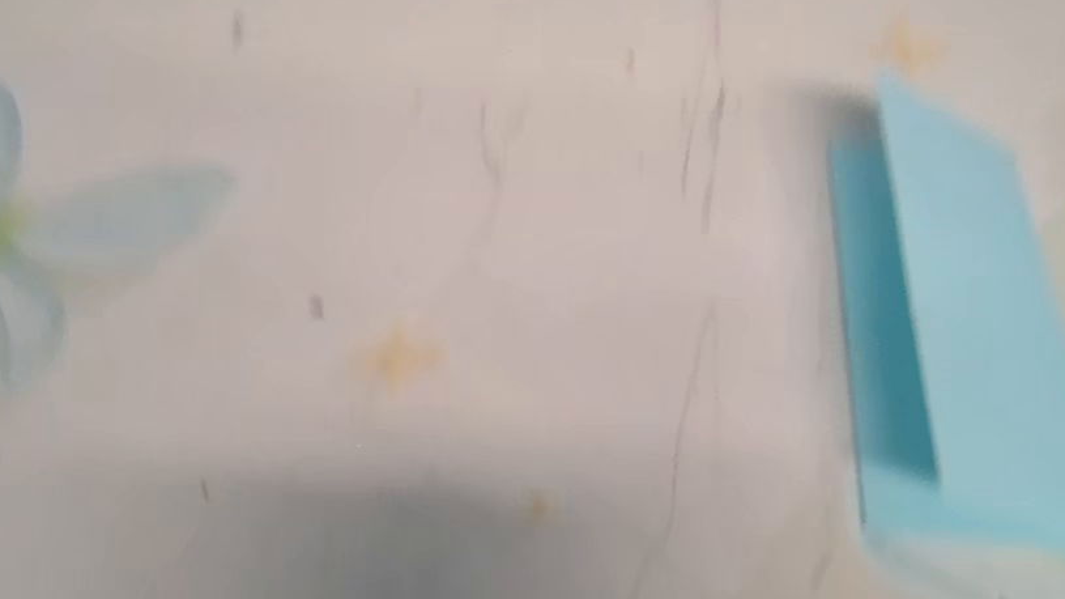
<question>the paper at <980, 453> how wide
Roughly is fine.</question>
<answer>6 cm</answer>
